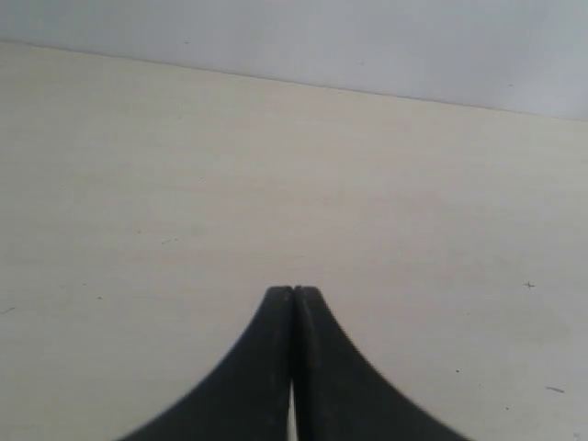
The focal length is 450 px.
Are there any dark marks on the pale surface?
Yes, a few small ones.
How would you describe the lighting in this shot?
The light is soft and fairly even, with no harsh glare.
Measure the straight-line distance from the bare table located at (139,165) to the spot at pixel (584,164). [cm] Tell me briefly.
Close to 58.1 cm.
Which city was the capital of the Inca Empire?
Cusco, in what is now Peru, was the capital of the Inca Empire.
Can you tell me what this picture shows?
It shows a pale, mostly empty surface with a few small dark marks, a light grey area along the top, and a dark pointed shape at the bottom.
